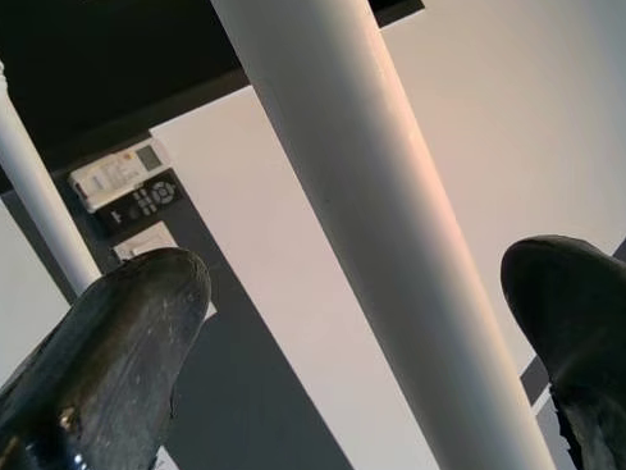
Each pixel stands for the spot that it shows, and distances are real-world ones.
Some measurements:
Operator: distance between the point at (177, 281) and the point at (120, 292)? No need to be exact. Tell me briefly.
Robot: Approximately 1cm.
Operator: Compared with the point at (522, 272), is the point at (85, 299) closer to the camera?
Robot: yes
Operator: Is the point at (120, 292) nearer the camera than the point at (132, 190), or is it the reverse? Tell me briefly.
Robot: Going with the point at (120, 292).
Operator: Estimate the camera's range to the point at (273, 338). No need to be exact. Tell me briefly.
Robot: Maybe 84cm.
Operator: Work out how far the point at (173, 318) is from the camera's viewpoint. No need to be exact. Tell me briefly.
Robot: Estimated at 8cm.
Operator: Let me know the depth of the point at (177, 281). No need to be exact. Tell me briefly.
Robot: Estimated at 8cm.
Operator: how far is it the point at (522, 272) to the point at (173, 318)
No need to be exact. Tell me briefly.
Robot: roughly 6cm
